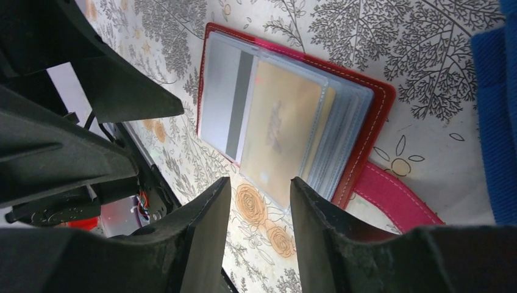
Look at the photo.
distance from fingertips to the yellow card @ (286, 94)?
about 54 millimetres
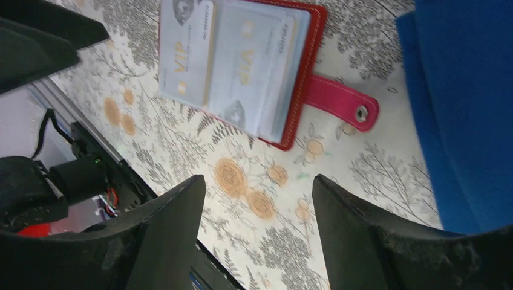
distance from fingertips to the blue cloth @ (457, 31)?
about 115 millimetres
